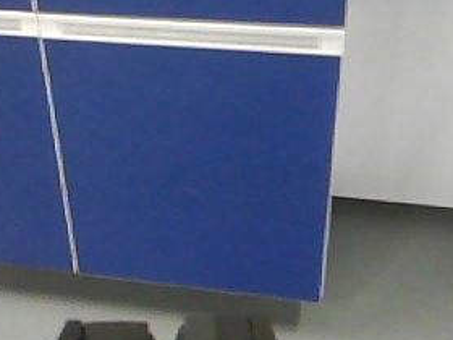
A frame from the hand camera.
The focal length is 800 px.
Q1. i need the depth for the blue cabinet doors at (x=61, y=92)
a: 206 centimetres
b: 107 centimetres
c: 56 centimetres
d: 29 centimetres
A1. b

Q2. Okay, the point at (x=183, y=114) versus the point at (x=395, y=319): which one's closer to the camera?
a: the point at (x=183, y=114)
b: the point at (x=395, y=319)
A2. a

Q3. Is the point at (x=183, y=214) less than 200 centimetres away from where the picture was taken?
a: No
b: Yes
A3. b

Q4. Find the real distance, not the image one, between the point at (x=183, y=214) and the blue cabinet doors at (x=61, y=92).
a: 25 centimetres
b: 12 centimetres
A4. a

Q5. Looking at this photo, what's the depth of the point at (x=376, y=31)?
a: 81 centimetres
b: 132 centimetres
A5. b

Q6. What's the depth of the point at (x=23, y=90) in this frame?
a: 68 centimetres
b: 108 centimetres
A6. b

Q7. How far is the point at (x=391, y=122) beyond the point at (x=307, y=143) as seen from the camera?
a: 102 centimetres
b: 21 centimetres
c: 60 centimetres
d: 36 centimetres
A7. d

